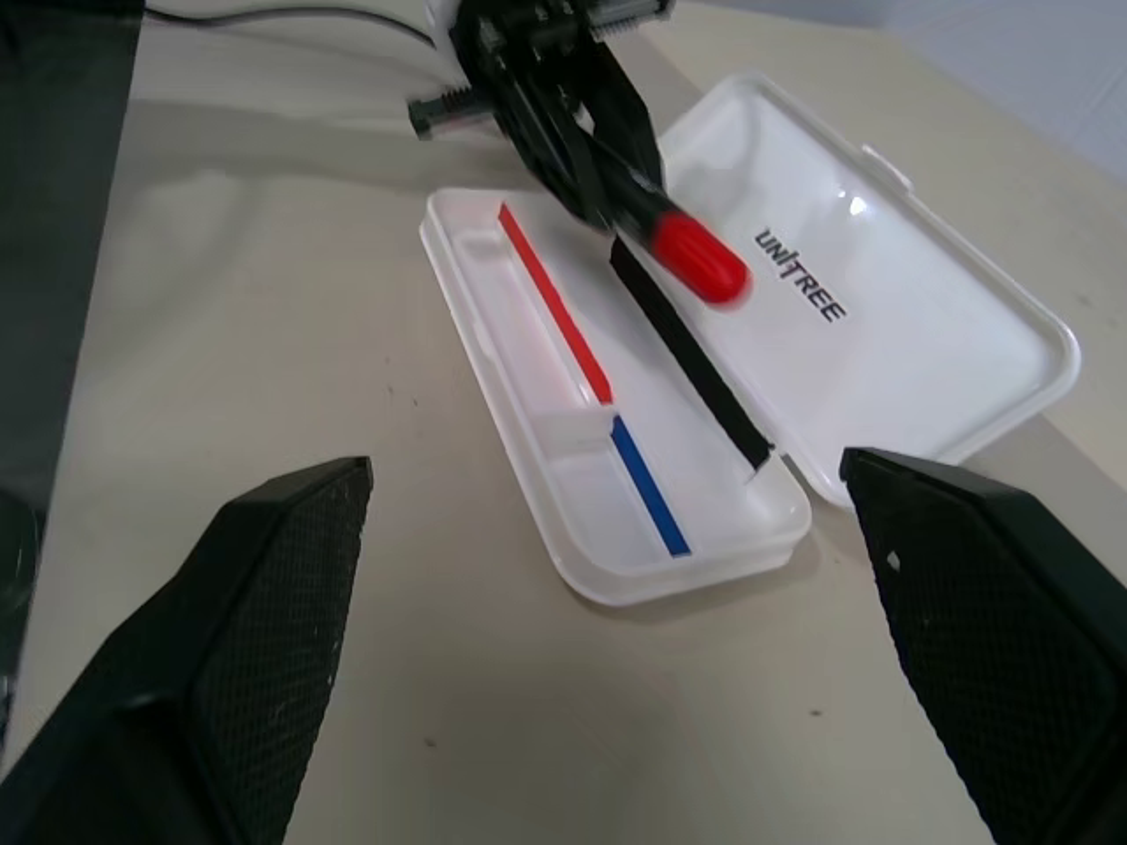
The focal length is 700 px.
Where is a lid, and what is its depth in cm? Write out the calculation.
Position in the image: (883, 335)
Edge pixels: (730, 385), (924, 209)
Size in pixels = √((924 - 730)² + (385 - 209)²) = 262 px
Physical size ≈ 9.0 cm
Depth = focal length · physical size / size in pixels = 700 · 9.0 / 262 = 24.0 cm
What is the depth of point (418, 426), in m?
0.238
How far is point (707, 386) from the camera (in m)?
0.267
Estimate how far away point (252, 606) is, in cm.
6.4
